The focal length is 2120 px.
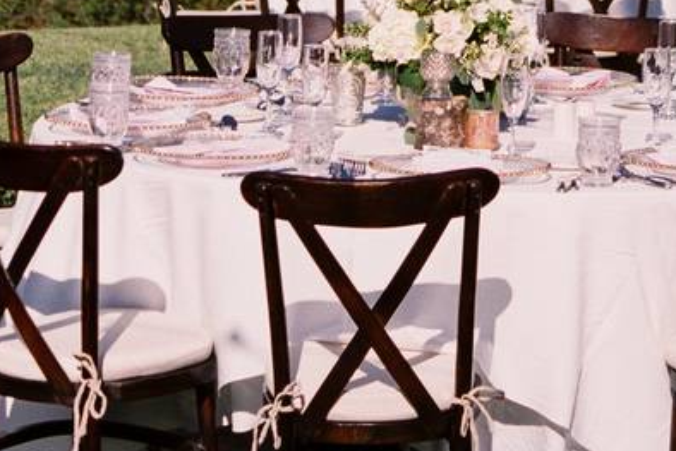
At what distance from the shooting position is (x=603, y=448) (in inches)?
189

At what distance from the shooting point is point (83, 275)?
453 cm

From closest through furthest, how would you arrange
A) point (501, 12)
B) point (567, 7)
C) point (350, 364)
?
point (350, 364) → point (501, 12) → point (567, 7)

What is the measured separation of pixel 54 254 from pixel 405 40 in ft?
3.23

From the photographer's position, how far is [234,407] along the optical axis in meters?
5.02

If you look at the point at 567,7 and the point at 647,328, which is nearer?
the point at 647,328

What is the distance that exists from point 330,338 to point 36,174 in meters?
0.78

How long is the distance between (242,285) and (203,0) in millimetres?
11891

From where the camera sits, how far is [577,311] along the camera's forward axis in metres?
4.70

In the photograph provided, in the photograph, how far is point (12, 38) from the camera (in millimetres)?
6109

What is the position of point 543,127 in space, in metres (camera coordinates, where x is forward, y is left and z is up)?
(5.62, -0.55, 0.26)

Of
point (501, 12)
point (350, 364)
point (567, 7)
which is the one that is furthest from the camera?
point (567, 7)

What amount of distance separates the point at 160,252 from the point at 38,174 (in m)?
0.55

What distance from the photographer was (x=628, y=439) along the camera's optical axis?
4.82 m

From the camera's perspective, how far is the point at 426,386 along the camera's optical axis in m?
4.54

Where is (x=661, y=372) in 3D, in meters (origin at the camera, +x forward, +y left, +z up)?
(4.82, -0.74, -0.34)

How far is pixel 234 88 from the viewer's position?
19.7 ft

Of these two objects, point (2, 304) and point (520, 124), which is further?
point (520, 124)

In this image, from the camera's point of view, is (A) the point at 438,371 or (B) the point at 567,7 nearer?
(A) the point at 438,371

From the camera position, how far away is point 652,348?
4790 mm

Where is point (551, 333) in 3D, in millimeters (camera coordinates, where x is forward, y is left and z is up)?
(4707, -475, -241)

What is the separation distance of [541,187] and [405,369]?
65 centimetres

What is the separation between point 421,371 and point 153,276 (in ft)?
2.42
